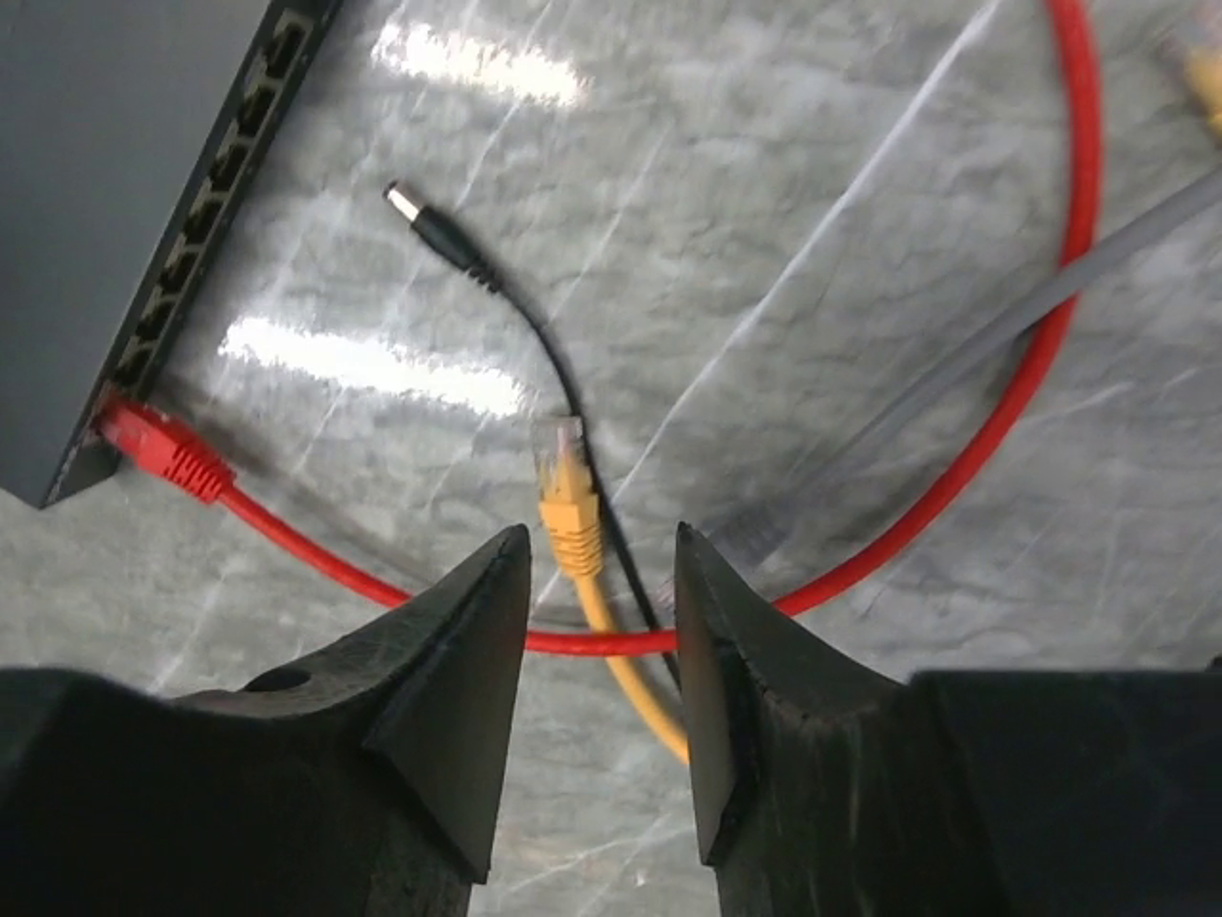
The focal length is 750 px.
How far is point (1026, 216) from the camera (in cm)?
17.2
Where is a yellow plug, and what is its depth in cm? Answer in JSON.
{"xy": [566, 486], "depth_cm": 19.1}
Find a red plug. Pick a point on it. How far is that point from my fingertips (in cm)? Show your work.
Where the fingertips would meet: pixel (598, 548), depth: about 14.9 cm
Red plug: pixel (163, 447), depth: about 19.1 cm
Forward = object depth - fingertip depth = 19.1 - 14.9 = 4.2 cm
Right of the fingertips: about -11.3 cm
Down from the fingertips: about -2.0 cm
Straight-line distance = sqrt(forward^2 + right^2 + down^2) = sqrt(4.2^2 + (-11.3)^2 + (-2.0)^2) = 12.2 cm
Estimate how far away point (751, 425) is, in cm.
19.3
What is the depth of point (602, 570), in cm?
20.7
